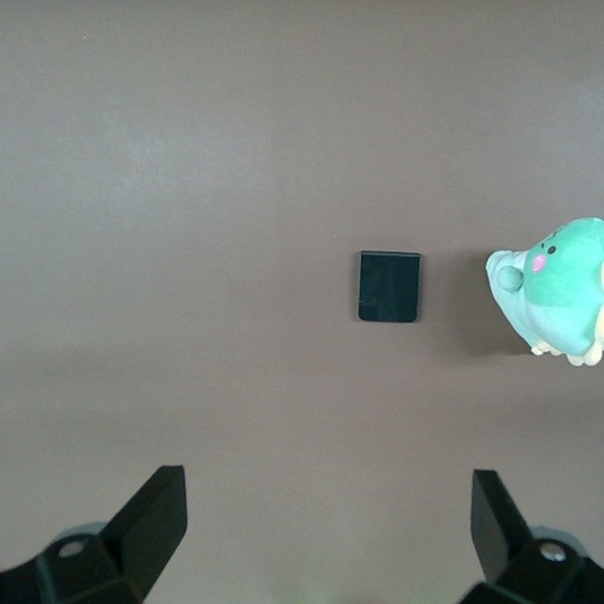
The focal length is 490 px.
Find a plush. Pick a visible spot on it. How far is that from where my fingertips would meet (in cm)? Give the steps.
Where the fingertips would meet: pixel (333, 481), depth ≈ 16.4 cm
Plush: pixel (570, 295), depth ≈ 41.8 cm
Ahead = object depth - fingertip depth = 41.8 - 16.4 = 25.4 cm
Right of the fingertips ≈ 18.7 cm
Down from the fingertips ≈ -6.7 cm
Straight-line distance = √(ahead² + right² + down²) = √(25.4² + 18.7² + (-6.7)²) = 32.2 cm
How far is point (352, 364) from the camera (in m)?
0.615
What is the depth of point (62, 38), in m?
0.563
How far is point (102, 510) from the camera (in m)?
0.653
